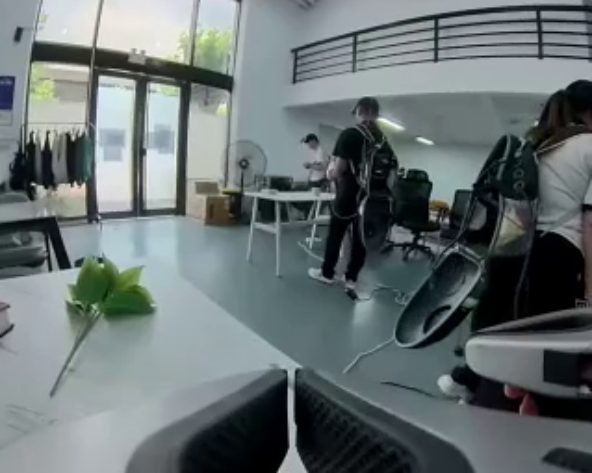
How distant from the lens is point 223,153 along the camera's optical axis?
5250mm

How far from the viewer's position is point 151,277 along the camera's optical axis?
651mm

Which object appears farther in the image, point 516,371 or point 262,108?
point 262,108

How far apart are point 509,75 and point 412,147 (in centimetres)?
406.5

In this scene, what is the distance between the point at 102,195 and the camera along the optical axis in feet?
12.70

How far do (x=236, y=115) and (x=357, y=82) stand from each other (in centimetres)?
227.6

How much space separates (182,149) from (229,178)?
1.06 m

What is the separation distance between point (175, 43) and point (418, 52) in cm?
404.7

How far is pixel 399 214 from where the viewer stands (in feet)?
12.11

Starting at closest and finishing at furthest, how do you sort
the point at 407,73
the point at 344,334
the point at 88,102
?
the point at 344,334, the point at 88,102, the point at 407,73

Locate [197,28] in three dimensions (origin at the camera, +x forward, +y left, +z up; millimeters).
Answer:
(4215, 1764, 3769)

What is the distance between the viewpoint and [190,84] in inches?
175.07

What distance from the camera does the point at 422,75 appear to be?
12.269ft

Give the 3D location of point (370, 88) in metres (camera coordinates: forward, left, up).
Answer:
(4.343, -1.265, 2.507)

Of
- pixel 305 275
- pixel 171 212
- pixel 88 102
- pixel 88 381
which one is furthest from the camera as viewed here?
pixel 171 212

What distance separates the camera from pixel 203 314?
1.726 feet

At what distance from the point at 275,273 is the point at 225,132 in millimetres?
3617

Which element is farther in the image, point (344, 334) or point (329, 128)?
point (329, 128)

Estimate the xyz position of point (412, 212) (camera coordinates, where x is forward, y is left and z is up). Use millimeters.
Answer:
(3685, -1599, 326)

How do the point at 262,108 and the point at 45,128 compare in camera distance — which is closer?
the point at 45,128

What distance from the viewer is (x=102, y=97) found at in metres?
3.50

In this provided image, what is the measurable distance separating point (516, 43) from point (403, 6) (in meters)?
1.98

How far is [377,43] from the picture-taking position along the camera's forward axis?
13.895ft
